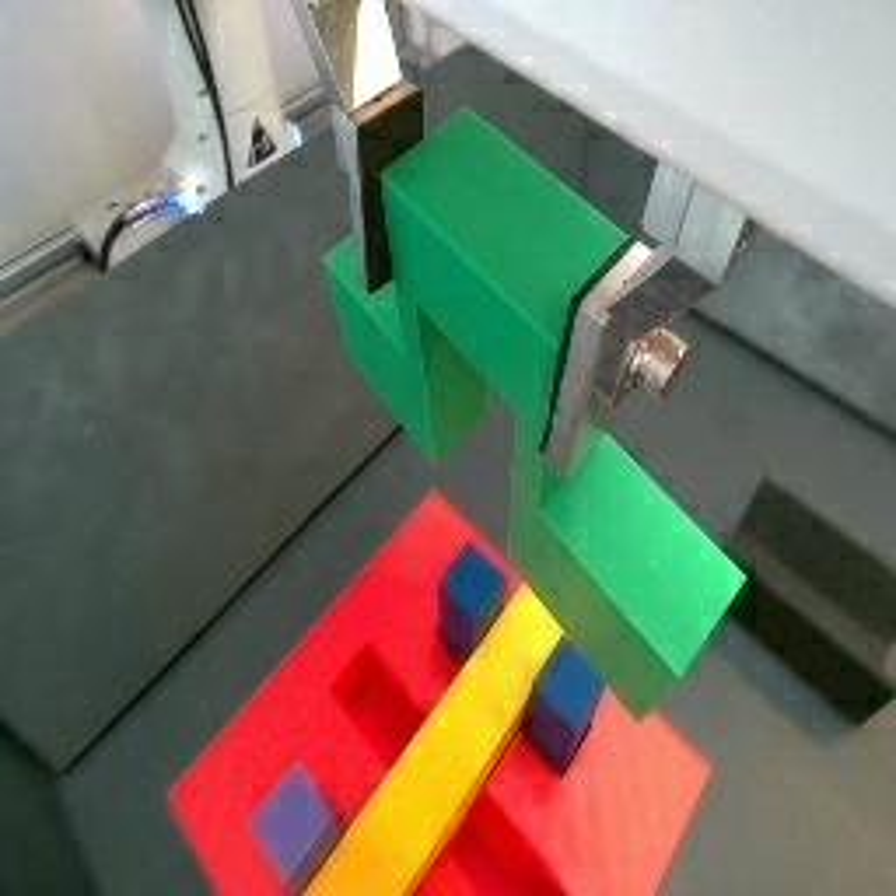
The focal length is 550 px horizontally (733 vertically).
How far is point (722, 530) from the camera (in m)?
0.466
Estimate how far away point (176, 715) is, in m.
0.399
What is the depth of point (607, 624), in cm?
17.0
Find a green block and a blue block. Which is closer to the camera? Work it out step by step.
Green block: at (491, 250), depth ≈ 13.6 cm
Blue block: at (470, 589), depth ≈ 32.2 cm
Compare the depths: 13.6 < 32.2
Closer to the camera: green block
